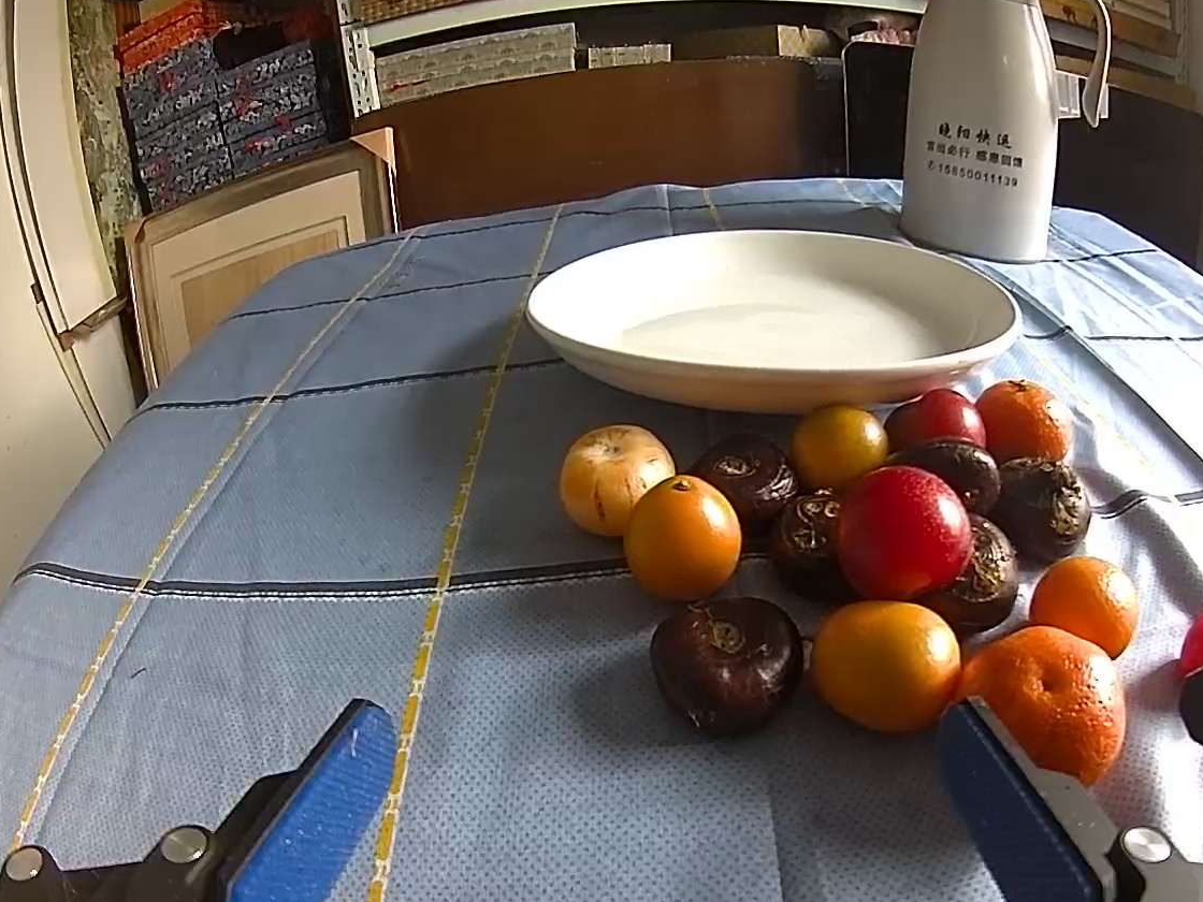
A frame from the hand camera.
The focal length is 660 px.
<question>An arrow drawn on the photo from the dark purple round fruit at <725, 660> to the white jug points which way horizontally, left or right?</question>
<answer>right</answer>
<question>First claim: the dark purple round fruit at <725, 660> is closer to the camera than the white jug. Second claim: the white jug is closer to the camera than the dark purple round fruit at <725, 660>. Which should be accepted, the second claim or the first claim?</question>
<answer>the first claim</answer>
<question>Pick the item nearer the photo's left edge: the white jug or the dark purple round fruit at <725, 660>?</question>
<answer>the dark purple round fruit</answer>
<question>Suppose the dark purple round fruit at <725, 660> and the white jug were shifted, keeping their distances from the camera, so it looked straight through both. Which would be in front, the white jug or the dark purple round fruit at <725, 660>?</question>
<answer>the dark purple round fruit</answer>
